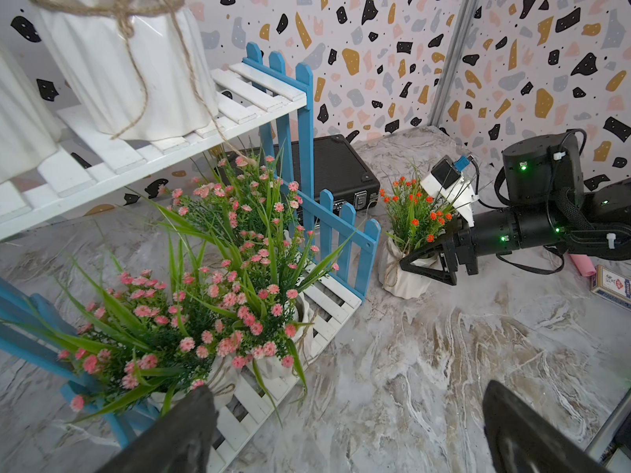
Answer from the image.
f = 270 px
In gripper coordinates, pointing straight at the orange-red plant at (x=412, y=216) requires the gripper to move down.
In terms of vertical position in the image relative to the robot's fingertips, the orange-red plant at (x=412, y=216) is further up.
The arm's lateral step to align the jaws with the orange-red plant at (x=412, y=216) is 3.5 inches to the right.
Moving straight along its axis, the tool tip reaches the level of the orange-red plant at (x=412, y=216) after 11.0 inches.
